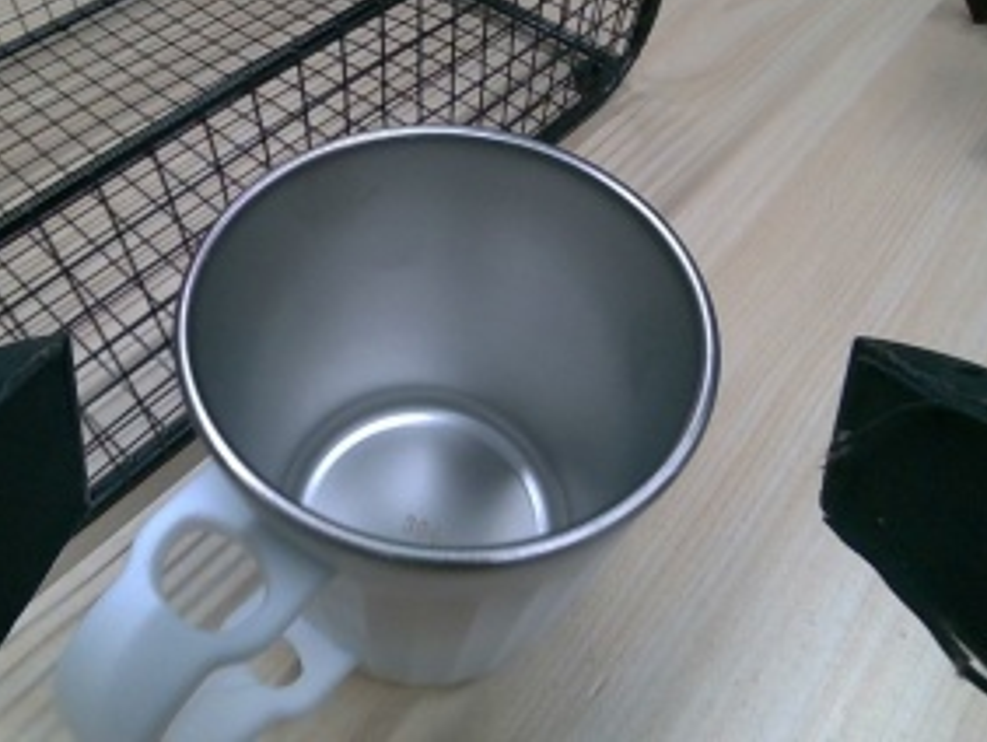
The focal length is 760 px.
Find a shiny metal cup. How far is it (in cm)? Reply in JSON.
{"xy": [449, 348], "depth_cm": 19.3}
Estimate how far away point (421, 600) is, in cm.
11.2
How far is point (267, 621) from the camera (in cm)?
10.8
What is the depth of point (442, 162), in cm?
15.5
